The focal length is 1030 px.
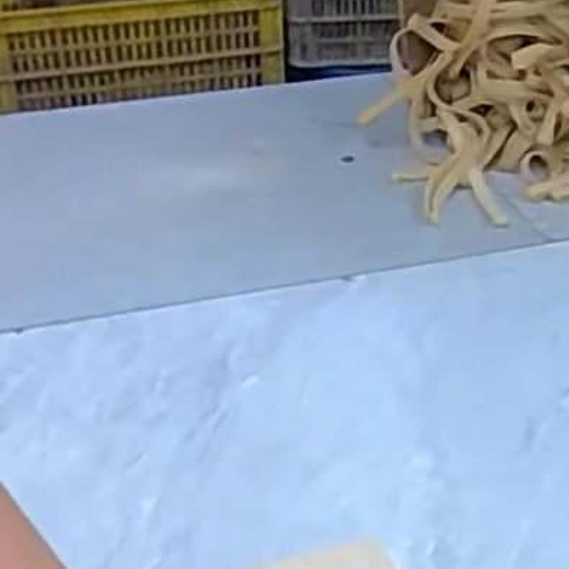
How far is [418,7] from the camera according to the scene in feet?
2.90

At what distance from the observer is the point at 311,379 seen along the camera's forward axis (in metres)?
0.59

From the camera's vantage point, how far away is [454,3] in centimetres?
84.0

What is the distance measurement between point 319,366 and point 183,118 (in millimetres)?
435

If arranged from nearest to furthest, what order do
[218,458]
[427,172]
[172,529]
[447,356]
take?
1. [172,529]
2. [218,458]
3. [447,356]
4. [427,172]

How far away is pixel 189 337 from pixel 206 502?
15.2 cm

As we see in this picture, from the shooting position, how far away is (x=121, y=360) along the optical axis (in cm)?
61.5

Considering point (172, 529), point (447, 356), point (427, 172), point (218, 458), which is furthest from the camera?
point (427, 172)

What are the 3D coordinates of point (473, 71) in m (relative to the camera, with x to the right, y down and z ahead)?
(0.156, -0.176, 0.844)

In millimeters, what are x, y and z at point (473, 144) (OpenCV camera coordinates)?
(150, -111, 810)

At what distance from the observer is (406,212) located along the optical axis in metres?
0.77

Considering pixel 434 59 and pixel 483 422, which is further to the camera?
pixel 434 59

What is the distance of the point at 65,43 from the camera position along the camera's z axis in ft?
6.62

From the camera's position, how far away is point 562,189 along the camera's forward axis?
0.79m

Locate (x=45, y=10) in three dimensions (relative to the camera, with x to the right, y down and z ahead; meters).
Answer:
(-0.447, -0.514, 1.976)

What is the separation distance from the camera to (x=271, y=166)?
0.88m

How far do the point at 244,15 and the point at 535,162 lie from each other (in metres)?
1.37

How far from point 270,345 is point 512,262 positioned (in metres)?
0.19

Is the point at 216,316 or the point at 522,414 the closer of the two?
the point at 522,414

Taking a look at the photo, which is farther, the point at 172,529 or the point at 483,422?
the point at 483,422

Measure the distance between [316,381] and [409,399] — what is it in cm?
5.6

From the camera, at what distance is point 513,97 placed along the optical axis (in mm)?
821
